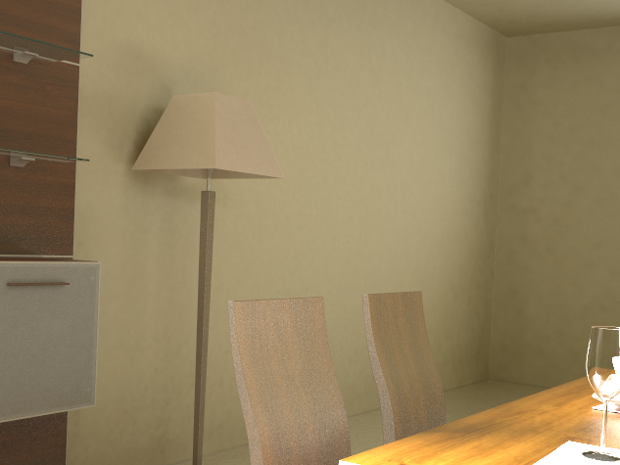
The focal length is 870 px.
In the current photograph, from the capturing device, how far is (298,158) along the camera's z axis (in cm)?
511

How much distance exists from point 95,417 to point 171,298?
71 centimetres

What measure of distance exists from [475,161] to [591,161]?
0.94 metres

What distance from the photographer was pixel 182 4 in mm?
4261

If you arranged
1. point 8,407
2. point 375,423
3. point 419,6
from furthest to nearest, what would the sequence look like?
point 419,6 → point 375,423 → point 8,407

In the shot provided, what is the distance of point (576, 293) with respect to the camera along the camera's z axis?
726 cm

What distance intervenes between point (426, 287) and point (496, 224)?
1402 mm

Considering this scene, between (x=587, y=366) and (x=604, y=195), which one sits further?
(x=604, y=195)

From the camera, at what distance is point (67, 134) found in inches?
143

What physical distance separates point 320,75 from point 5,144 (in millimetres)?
2356

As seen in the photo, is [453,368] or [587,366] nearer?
[587,366]

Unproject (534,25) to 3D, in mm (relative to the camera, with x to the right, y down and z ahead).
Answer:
(1833, -1686, 7265)

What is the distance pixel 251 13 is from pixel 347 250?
1.67 meters

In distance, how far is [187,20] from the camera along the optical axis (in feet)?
14.1

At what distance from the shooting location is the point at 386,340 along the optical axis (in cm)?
239

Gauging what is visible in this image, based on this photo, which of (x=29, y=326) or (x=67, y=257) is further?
(x=67, y=257)

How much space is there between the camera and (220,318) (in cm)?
457

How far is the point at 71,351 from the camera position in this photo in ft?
10.6

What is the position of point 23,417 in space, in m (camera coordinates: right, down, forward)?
(-1.03, 0.66, 3.06)

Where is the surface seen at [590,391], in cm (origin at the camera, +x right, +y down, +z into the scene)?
(74, 42, 231)

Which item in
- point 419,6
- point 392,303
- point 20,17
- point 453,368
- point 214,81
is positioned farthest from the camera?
point 453,368

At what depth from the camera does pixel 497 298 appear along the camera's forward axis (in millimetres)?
7645

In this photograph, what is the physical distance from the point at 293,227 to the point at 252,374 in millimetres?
3252
